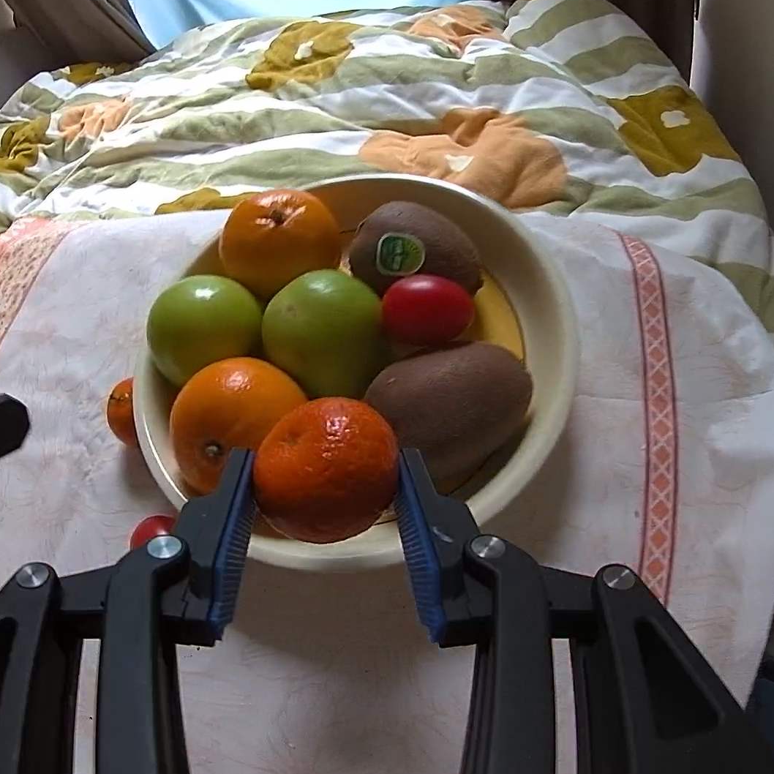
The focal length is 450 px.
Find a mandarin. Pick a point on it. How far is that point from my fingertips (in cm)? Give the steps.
Where the fingertips would meet: at (326, 472), depth ≈ 12.9 cm
Mandarin: at (325, 469), depth ≈ 9.8 cm
Forward = object depth - fingertip depth = 9.8 - 12.9 = -3.1 cm
Right of the fingertips ≈ 0.0 cm
Down from the fingertips ≈ -0.9 cm
Total distance = √(forward² + right² + down²) = √((-3.1)² + 0.0² + (-0.9)²) = 3.2 cm
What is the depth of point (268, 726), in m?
0.135
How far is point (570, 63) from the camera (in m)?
0.619
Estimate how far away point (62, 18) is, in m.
1.050
